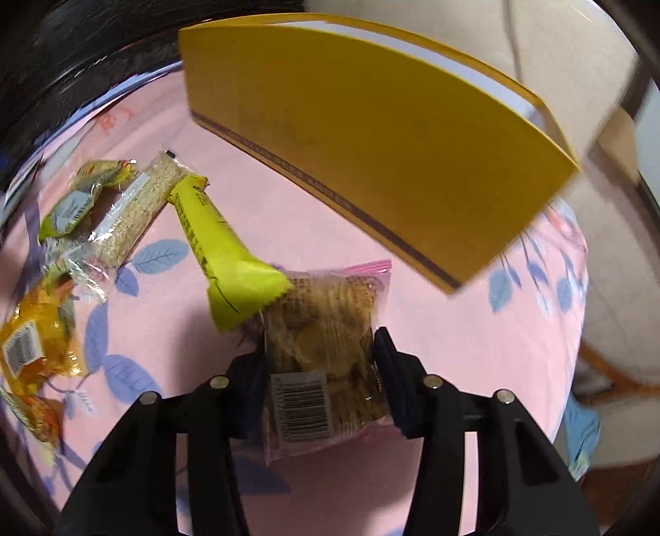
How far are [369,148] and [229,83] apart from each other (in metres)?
0.133

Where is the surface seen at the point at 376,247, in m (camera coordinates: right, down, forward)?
(0.034, -0.015, 0.172)

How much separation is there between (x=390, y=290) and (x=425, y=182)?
0.233 ft

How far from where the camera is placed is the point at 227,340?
0.426 feet

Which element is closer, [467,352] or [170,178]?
[467,352]

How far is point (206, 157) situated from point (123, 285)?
0.137 m

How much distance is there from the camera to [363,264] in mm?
164

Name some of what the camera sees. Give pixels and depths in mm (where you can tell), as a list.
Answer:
- open yellow box (371, 144): 120 mm
- yellow-green bar (222, 256): 106 mm
- sesame bar (132, 215): 138 mm
- small green packet (78, 202)

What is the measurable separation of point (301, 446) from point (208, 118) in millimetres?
282

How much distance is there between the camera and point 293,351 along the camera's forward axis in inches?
4.03

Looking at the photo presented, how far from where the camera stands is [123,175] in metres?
0.153

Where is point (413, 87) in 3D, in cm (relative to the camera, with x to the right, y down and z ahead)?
(3.6, -7.7, 8.2)

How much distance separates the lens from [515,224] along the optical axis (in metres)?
0.092

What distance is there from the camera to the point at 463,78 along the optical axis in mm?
66

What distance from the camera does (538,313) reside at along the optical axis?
161 millimetres

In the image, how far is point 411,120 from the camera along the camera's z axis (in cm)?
9.5

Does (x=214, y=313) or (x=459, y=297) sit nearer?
(x=214, y=313)
